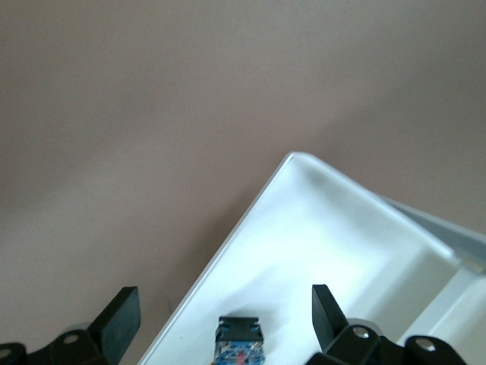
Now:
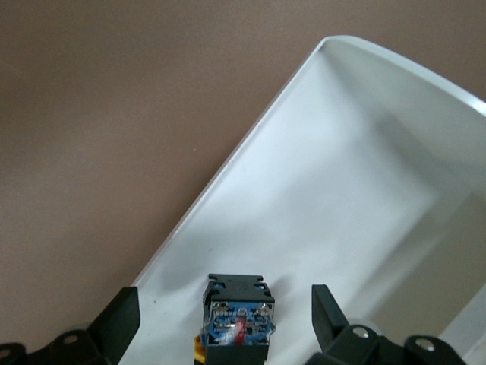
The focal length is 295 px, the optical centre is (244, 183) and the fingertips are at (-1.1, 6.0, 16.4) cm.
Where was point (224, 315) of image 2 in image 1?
[228, 350]
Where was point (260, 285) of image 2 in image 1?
[255, 326]
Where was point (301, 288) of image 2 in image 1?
[287, 326]
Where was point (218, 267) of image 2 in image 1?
[226, 312]
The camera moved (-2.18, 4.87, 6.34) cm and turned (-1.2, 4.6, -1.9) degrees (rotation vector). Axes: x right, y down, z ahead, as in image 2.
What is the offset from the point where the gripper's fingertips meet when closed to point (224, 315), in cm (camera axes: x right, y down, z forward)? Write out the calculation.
Match in image 1: (228, 350)
Lens distortion: small
With the camera's turn undone = (228, 350) rotated by (1.2, -4.6, 1.9) degrees = (199, 342)
Shift in y = 342 - 315 = 27 px
Pixels from centre = 342 - 183 = 159 px
Depth = (focal length × move down - pixels from centre × move ahead) / shift = (295 × 4.87 - 159 × 6.34) / 27 = (1436.65 - 1008.06) / 27 = 428.59 / 27 = 15.9 cm
Right of the camera = (x - centre x) × depth / focal length = (224 - 244) × 15.9 / 295 = -1.1 cm
Down from the camera = (y - centre y) × depth / focal length = (315 - 183) × 15.9 / 295 = 7.1 cm
Offset = (right, down, depth) - fingertips = (-1.1, 7.1, 15.9) - (-1.1, 6.0, 16.4) = (0.0, 1.1, -0.5) cm
Between the fingers? maybe
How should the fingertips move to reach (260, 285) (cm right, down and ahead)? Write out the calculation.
Match in image 1: (255, 326)
Lens distortion: small
With the camera's turn undone = (255, 326) rotated by (1.2, -4.6, 1.9) degrees = (227, 318)
Shift in x = 227 - 260 = -33 px
Pixels from centre = 227 - 244 = -17 px
Depth = (focal length × move right - pixels from centre × move ahead) / shift = (295 × (-2.18) - (-17) × 6.34) / (-33) = (-643.1 - (-107.78)) / (-33) = -535.32 / (-33) = 16.2 cm
Right of the camera = (x - centre x) × depth / focal length = (260 - 244) × 16.2 / 295 = 0.9 cm
Down from the camera = (y - centre y) × depth / focal length = (285 - 183) × 16.2 / 295 = 5.6 cm
Offset = (right, down, depth) - fingertips = (0.9, 5.6, 16.2) - (-1.1, 6.0, 16.4) = (2.0, -0.4, -0.2) cm
Between the fingers? yes
